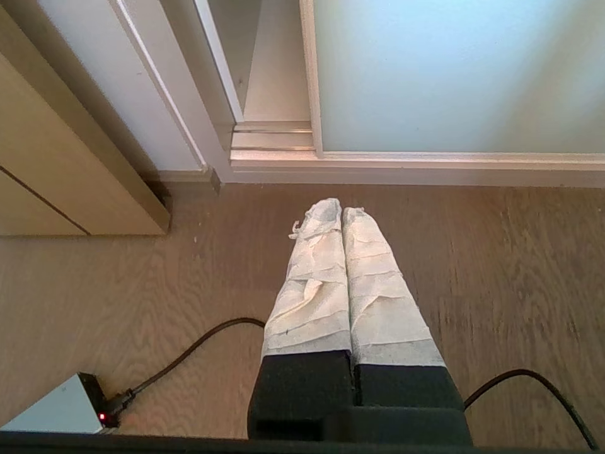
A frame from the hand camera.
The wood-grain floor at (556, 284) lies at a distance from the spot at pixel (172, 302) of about 68.8 cm.
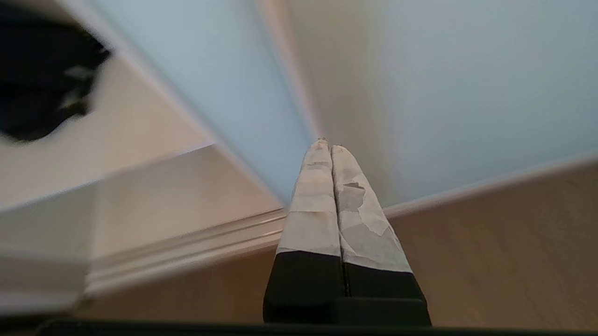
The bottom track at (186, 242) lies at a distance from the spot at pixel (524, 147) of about 100.6 cm.
